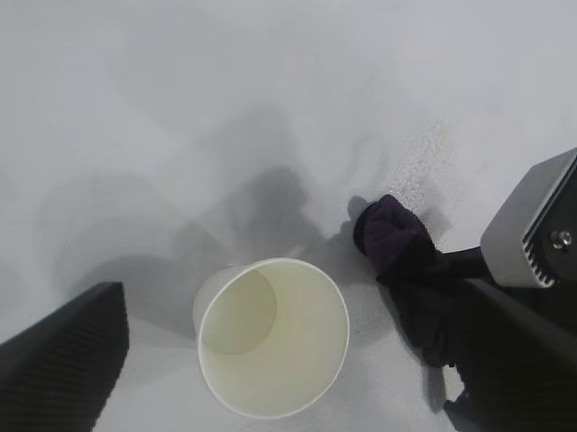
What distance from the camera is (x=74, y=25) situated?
0.811 ft

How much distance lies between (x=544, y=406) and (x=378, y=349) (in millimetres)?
227

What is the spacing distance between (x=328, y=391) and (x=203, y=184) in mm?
148

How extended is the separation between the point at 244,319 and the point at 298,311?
0.035m

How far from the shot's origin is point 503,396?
0.099 metres

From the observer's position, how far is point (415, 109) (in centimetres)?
32.6

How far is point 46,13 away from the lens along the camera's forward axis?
0.242 metres

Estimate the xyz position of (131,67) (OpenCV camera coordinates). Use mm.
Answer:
(-89, -75, 257)

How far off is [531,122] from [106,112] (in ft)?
1.003

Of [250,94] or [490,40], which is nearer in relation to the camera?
[250,94]

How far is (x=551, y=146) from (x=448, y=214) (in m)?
0.116

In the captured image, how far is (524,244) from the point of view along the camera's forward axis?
172 mm

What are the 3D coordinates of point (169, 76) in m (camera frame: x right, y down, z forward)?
(-0.070, -0.072, 0.264)

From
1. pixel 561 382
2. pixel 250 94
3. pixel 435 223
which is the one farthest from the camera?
pixel 435 223

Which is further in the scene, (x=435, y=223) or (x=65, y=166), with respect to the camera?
(x=435, y=223)

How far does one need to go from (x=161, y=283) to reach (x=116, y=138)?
0.271ft

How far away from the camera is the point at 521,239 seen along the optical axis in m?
0.171

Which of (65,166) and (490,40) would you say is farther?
(490,40)

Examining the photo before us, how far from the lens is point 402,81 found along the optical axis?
32.4 cm

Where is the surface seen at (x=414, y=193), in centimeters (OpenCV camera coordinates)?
(8.3, -0.8, 32.2)

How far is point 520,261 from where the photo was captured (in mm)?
174

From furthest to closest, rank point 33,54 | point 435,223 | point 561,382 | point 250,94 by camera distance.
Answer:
point 435,223 → point 250,94 → point 33,54 → point 561,382

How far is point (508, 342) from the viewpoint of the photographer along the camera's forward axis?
0.097 meters
